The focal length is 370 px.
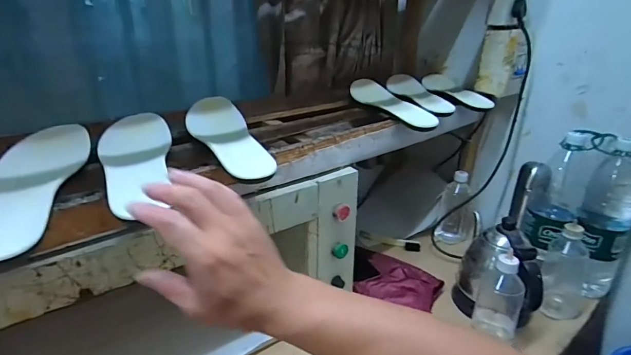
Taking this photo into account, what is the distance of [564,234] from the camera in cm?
69.1

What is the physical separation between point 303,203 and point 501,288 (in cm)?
33.6

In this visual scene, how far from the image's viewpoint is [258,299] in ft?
0.997

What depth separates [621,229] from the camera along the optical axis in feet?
2.375

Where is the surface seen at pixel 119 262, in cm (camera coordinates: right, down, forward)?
(-23.7, 10.3, 45.0)

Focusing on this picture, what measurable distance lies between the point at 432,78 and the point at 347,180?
21.73 inches

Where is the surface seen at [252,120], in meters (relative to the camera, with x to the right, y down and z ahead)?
(-0.119, -0.109, 0.707)

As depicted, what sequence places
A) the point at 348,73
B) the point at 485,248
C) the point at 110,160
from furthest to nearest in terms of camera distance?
the point at 348,73
the point at 485,248
the point at 110,160

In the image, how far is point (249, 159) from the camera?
48.2cm

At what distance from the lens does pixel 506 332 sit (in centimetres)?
62.9

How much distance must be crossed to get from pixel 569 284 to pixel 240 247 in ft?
2.429

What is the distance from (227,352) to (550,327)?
1.922ft

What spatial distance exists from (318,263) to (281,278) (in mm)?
327

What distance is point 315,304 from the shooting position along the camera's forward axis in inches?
12.58

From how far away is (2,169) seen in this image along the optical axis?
42.8 centimetres

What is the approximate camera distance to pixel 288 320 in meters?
0.310

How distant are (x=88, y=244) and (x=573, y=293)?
0.864 metres

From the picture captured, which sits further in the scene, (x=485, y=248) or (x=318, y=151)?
(x=485, y=248)

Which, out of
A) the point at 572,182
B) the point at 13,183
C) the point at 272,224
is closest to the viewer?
the point at 13,183

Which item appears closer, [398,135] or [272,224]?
[272,224]

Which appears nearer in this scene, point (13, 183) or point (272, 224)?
point (13, 183)

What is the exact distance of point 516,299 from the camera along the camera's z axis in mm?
596

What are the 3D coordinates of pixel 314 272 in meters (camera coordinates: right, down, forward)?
(-0.001, 0.164, 0.646)
